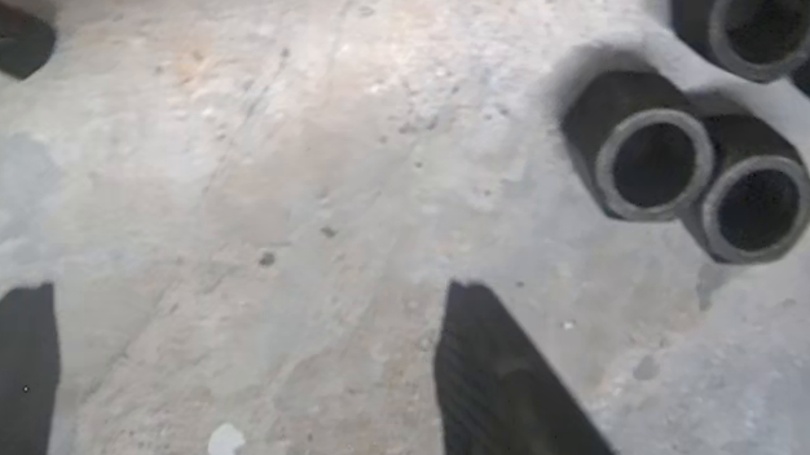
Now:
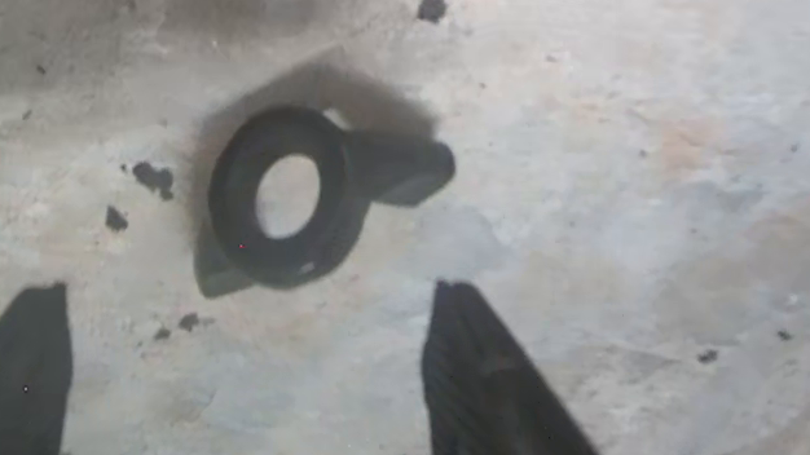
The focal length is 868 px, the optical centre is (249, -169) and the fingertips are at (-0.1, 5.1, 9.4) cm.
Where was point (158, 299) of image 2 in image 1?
out of view
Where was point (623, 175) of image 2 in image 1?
[147, 91]
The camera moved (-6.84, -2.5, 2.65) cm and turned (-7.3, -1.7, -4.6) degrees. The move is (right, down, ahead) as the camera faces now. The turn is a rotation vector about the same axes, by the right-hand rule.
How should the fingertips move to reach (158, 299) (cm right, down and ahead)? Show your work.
Same point in image 1: out of view, so can't triangulate
Depth by eye ~ 12.9 cm
Right of the camera ~ -1.3 cm
Down from the camera ~ 6.5 cm
Offset = (right, down, depth) - fingertips = (-1.3, 6.5, 12.9) - (-0.1, 5.1, 9.4) = (-1.2, 1.4, 3.5) cm
Between the fingers? no
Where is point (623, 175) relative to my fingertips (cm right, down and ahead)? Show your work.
Same point in image 1: (147, 91)
Lens distortion: small
Corrected for the turn = (147, 91) rotated by (7.3, 1.7, 4.6) degrees = (160, -34)
Parallax in x = 160 - 623 = -463 px
Pixels from centre = 160 - 249 = -89 px
Depth = (focal length * move right - pixels from centre * move ahead) / parallax = (868 * (-6.84) - (-89) * 2.65) / (-463) = (-5937.12 - (-235.85)) / (-463) = -5701.27 / (-463) = 12.3 cm
Right of the camera ~ 5.3 cm
Down from the camera ~ 4.5 cm
Offset = (right, down, depth) - fingertips = (5.3, 4.5, 12.3) - (-0.1, 5.1, 9.4) = (5.4, -0.6, 2.9) cm
Between the fingers? no
